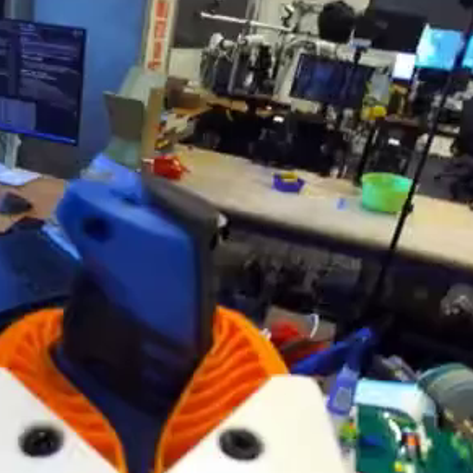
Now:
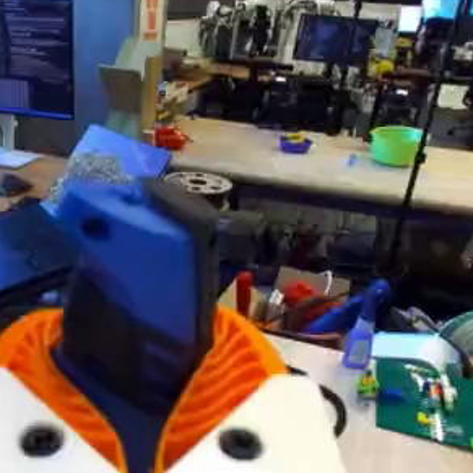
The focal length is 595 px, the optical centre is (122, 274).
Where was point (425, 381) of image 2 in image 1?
[402, 431]
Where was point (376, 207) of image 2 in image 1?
[362, 251]
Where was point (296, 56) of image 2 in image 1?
[293, 93]
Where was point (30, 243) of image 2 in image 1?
[32, 267]
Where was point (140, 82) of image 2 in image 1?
[143, 111]
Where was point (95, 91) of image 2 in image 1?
[99, 118]
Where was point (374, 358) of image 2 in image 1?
[356, 405]
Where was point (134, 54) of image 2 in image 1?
[138, 83]
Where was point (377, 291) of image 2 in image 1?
[362, 339]
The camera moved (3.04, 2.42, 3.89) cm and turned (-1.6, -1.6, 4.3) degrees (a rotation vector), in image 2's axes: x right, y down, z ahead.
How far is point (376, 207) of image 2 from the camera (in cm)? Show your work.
Match in image 1: (362, 251)
Lens distortion: small
Without the rotation = (362, 251) rotated by (1.6, 1.6, -4.3) degrees = (379, 215)
Shift in y = 215 - 207 = 8 px, too small to triangulate
Depth by eye ≈ 186.0 cm
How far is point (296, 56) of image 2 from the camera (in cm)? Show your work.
Match in image 1: (293, 93)
Lens distortion: small
Without the rotation = (293, 93) rotated by (1.6, 1.6, -4.3) degrees = (298, 60)
Shift in y = 60 - 56 = 4 px, too small to triangulate
Depth by eye ≈ 447.4 cm
